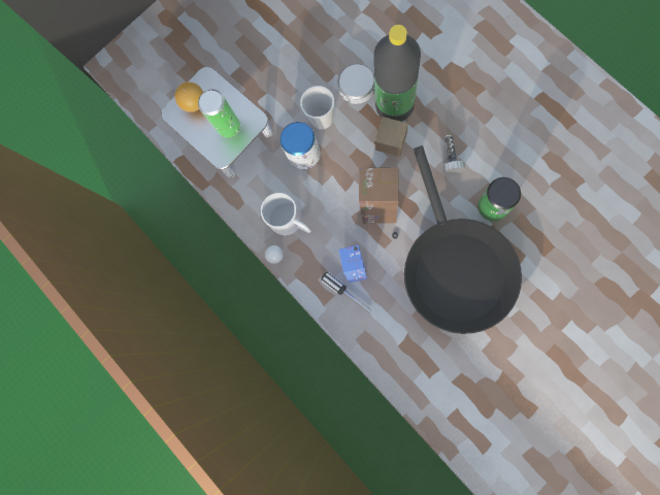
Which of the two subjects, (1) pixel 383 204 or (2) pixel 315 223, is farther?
(2) pixel 315 223

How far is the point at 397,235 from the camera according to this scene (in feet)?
4.12

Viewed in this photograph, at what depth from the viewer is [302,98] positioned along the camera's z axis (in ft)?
4.04

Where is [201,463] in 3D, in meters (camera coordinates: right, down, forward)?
(-0.214, 0.360, 0.959)

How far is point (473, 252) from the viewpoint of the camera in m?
1.24

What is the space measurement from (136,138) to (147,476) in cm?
118.1

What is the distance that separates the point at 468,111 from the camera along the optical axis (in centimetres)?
129.2

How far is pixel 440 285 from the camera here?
4.045 feet

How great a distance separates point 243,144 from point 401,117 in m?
0.35

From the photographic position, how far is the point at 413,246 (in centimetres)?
121.0

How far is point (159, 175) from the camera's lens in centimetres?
207.7

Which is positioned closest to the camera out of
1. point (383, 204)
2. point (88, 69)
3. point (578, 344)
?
point (383, 204)

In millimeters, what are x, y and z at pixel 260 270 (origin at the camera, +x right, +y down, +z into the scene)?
(-240, 80, 1988)

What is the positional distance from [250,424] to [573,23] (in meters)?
1.73

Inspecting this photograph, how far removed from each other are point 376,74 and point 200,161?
46.6 centimetres

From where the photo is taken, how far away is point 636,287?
47.20 inches

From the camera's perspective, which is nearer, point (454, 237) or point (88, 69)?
point (454, 237)

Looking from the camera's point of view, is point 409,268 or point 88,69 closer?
point 409,268

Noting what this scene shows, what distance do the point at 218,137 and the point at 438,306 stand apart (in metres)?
0.60

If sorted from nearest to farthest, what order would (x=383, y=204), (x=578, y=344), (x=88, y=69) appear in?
(x=383, y=204) → (x=578, y=344) → (x=88, y=69)

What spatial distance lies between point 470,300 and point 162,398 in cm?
64.8

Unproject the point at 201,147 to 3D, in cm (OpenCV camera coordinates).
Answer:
(-27.7, -21.5, 124.2)

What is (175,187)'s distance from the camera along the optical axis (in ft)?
6.77
